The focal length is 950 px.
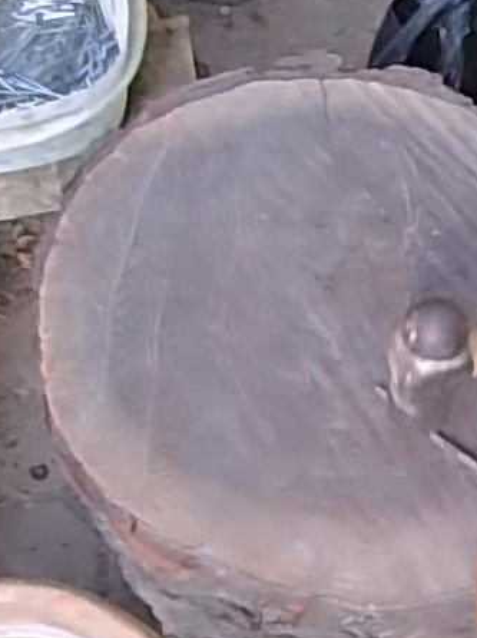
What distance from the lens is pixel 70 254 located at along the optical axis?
17.02 inches

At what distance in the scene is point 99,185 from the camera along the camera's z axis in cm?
44.7

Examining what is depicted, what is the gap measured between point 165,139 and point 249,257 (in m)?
0.08

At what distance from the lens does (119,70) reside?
0.52 metres

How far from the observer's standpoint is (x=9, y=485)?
2.456 ft

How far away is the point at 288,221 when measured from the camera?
0.43 meters

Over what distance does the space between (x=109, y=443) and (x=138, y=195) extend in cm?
11.8

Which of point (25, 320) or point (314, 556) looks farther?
point (25, 320)

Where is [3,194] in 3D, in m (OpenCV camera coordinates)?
(-0.144, -0.077, 0.595)

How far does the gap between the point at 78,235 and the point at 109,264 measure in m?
0.02

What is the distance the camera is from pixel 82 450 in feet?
1.29

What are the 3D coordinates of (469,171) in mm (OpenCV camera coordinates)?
(108, -69, 438)

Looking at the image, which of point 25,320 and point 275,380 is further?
point 25,320

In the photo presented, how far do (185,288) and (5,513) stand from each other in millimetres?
388

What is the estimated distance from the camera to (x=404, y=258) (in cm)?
42.1

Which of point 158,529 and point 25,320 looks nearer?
point 158,529

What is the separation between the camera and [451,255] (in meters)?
0.42

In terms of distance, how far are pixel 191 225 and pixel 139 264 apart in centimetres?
3.0

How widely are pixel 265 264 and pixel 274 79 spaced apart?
0.341ft

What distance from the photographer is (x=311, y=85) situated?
18.20 inches

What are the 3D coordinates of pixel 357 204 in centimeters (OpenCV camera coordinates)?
(5.5, -5.3, 43.5)
